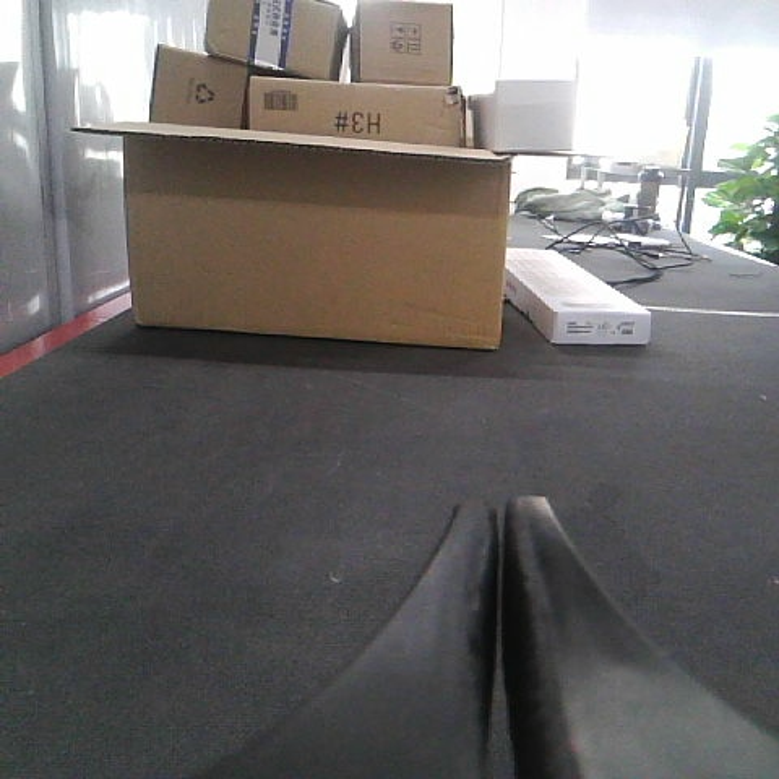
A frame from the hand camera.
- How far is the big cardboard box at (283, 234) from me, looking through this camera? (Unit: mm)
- ~946 millimeters
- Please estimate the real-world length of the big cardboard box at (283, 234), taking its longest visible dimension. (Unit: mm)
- ~439 millimeters
